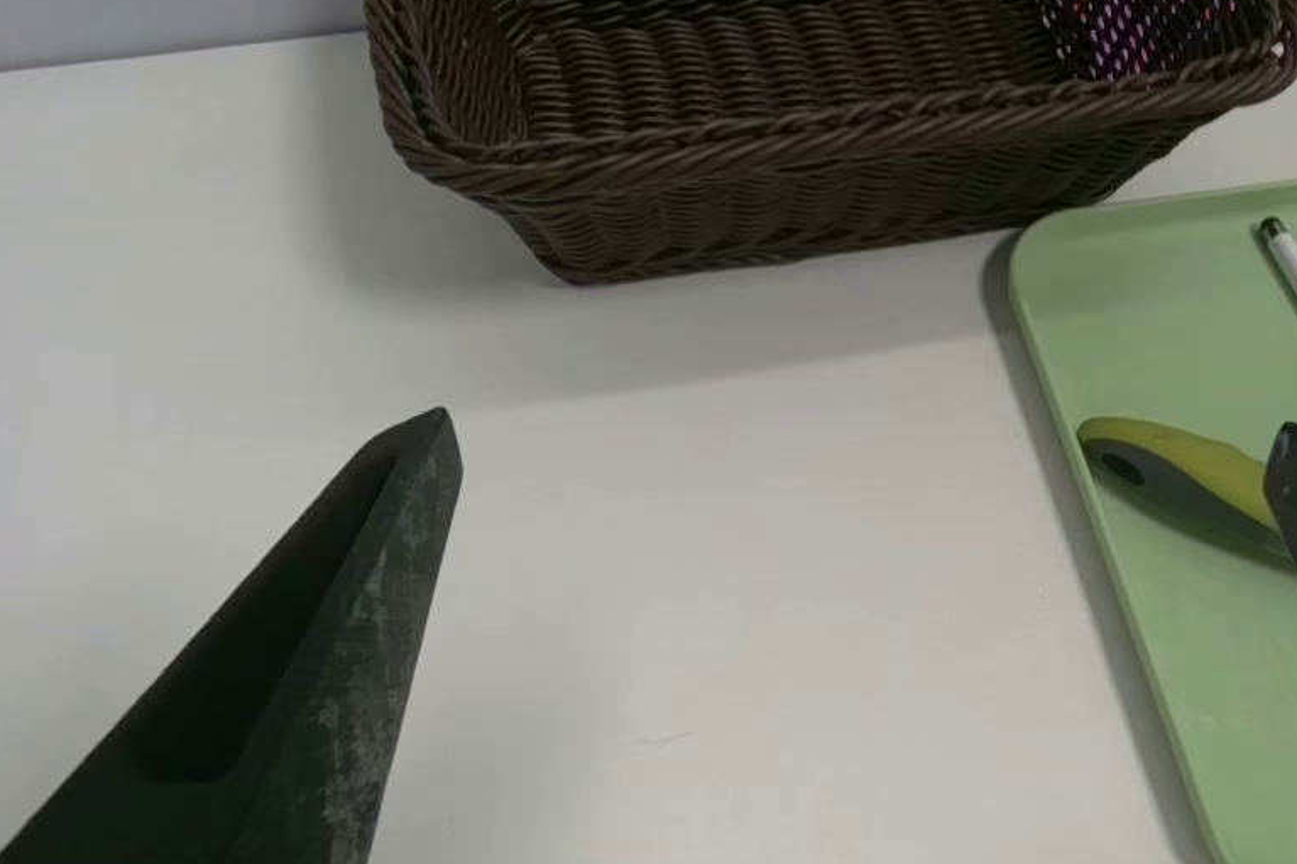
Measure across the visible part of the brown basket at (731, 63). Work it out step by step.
True size: about 28.5 cm
Edges: (376, 74), (1294, 74)
Size in the image = 1294 - 376 = 918 px
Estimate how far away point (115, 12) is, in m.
0.456
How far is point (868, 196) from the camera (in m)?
0.383
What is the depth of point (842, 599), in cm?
35.9
